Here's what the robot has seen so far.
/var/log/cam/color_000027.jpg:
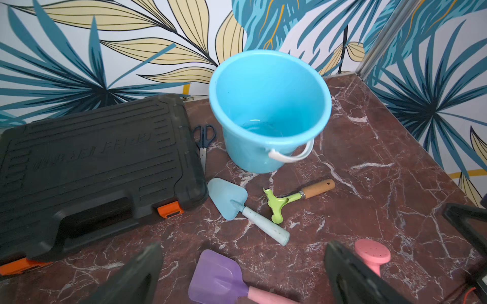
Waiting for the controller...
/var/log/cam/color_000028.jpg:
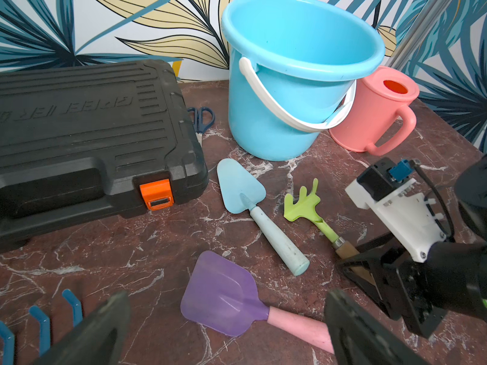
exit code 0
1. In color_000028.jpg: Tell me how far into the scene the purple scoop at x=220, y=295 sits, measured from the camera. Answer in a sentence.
It's 24.9 cm away.
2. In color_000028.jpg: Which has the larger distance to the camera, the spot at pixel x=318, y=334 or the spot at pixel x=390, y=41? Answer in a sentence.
The spot at pixel x=390, y=41 is deeper.
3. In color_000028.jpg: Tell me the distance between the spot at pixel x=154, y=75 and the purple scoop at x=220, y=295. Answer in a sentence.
I'd say 34.6 cm.
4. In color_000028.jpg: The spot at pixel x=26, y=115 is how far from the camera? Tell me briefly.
Around 25.9 cm.
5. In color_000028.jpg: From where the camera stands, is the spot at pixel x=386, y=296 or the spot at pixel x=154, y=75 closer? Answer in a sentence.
That's the spot at pixel x=386, y=296.
